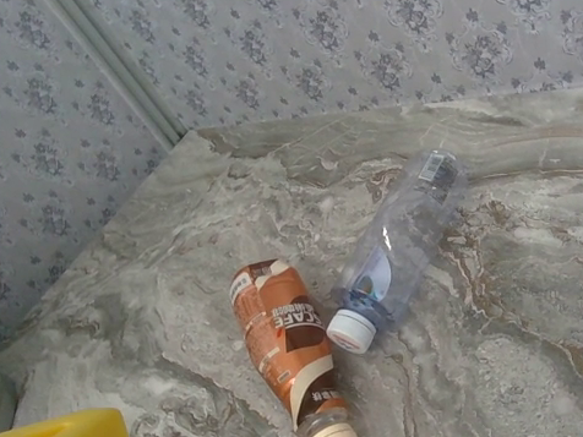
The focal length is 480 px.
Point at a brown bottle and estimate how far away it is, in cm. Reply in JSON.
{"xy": [283, 342], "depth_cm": 32.7}
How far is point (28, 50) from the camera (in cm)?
64.4
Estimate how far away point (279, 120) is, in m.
0.674
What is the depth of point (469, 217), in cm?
40.9
